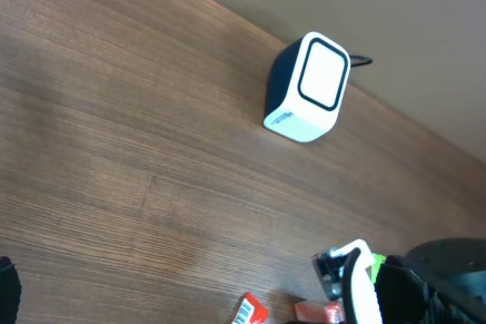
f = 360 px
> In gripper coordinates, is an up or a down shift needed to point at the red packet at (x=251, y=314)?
down
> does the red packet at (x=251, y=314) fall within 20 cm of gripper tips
nope
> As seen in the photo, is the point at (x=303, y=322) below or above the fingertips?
below
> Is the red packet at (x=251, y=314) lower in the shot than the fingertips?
yep
